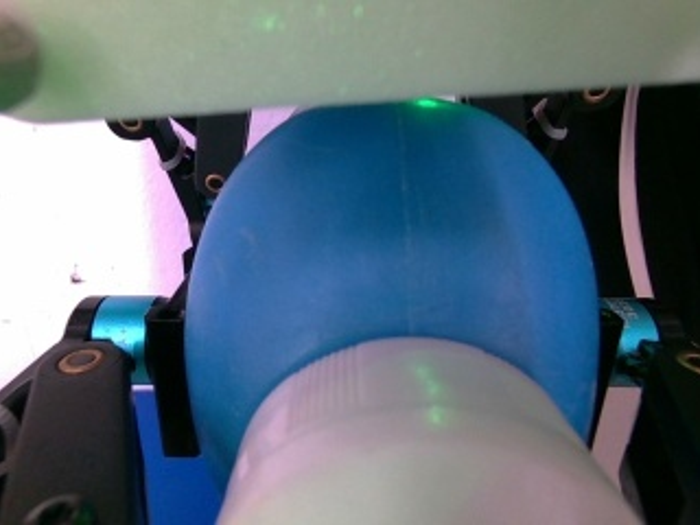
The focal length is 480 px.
Query: Which one's nearer, point (375, 173) or point (44, 324)?
Result: The nearer one is point (375, 173).
Query: Tell me the distance from the viewpoint to point (292, 407).
Result: It's 6.5 cm away.
Query: Work out how far point (534, 215) is from the camera's viewpoint.
Result: 8.1 cm.
Query: Work out how far point (572, 292) is from the camera's viewpoint.
Result: 8.3 cm, roughly.
Query: Please report the distance between the lens and point (674, 399).
Result: I'd say 7.6 cm.
Query: I'm wondering how far point (375, 173) is from point (572, 292).
Result: I get 3.9 cm.
Query: What's the camera depth reading for point (313, 429)?
Result: 5.9 cm.
